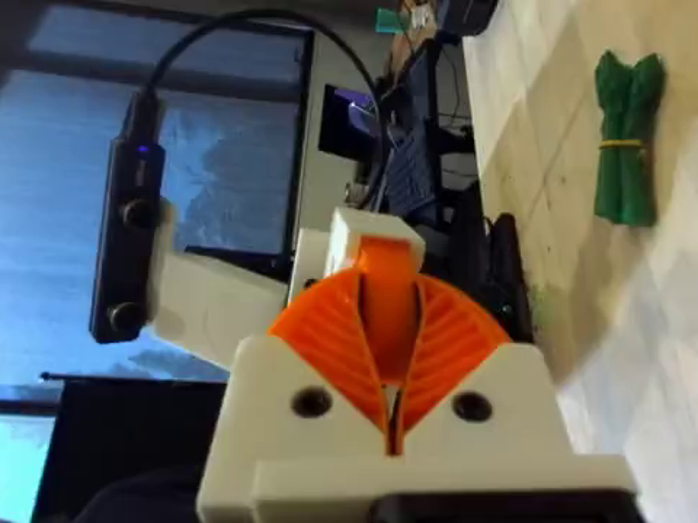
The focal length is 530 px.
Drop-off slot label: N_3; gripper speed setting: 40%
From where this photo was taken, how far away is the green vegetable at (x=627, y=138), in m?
Around 0.286 m.

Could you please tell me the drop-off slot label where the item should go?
N_3

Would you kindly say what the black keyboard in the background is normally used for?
Typing on a computer

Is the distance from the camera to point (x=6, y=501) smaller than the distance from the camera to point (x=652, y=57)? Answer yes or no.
No.

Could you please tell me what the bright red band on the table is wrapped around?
The band is yellow, around a green bundle

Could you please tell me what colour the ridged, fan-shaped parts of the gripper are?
Orange

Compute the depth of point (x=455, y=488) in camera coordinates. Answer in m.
Around 0.084 m.

